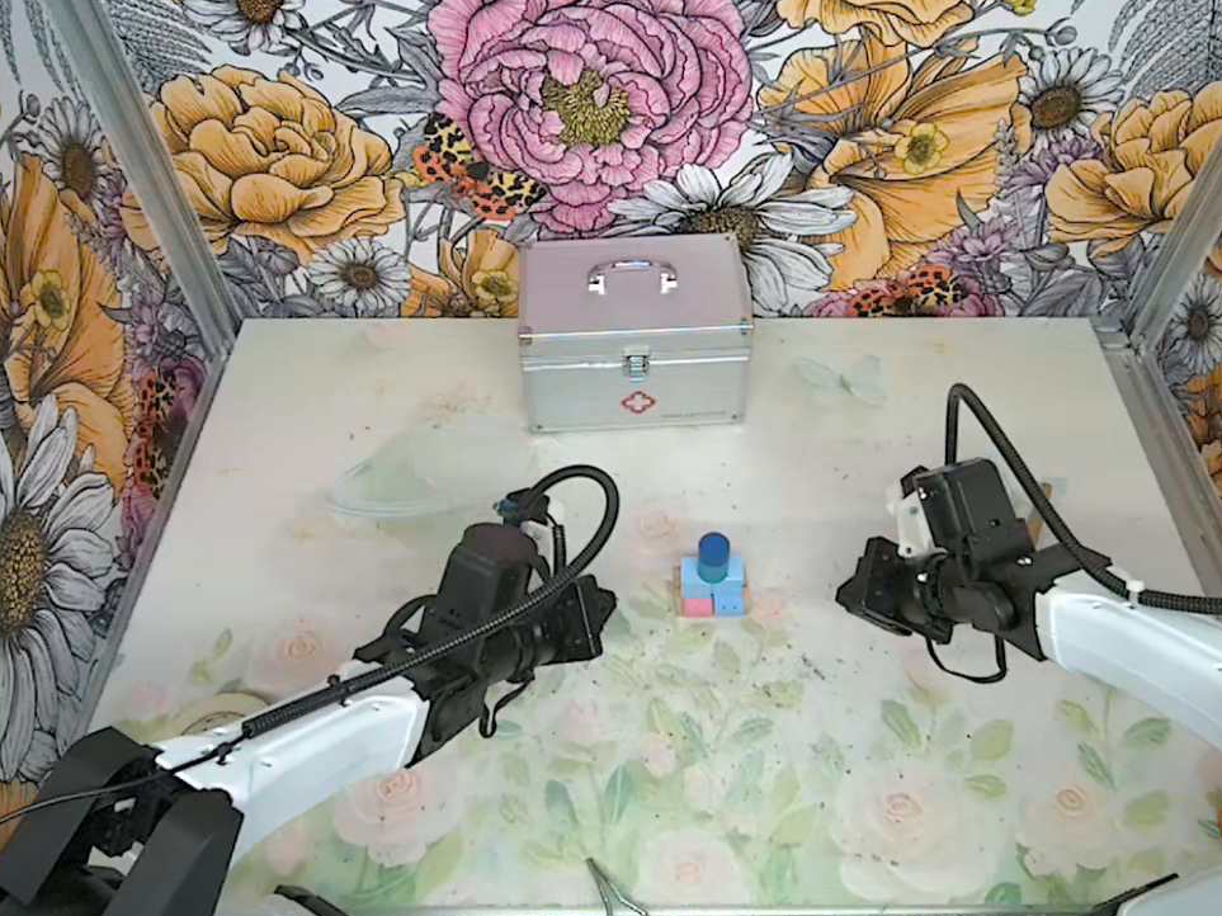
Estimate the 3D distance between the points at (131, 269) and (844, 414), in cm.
81.3
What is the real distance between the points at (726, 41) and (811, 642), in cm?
61.1
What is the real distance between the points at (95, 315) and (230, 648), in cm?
36.5
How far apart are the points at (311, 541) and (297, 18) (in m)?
0.532
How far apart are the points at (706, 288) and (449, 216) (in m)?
0.322
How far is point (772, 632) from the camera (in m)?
0.961
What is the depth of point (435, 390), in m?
1.155
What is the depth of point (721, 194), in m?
1.124
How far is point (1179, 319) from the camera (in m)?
1.216
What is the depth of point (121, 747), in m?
0.466
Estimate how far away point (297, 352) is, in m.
1.202
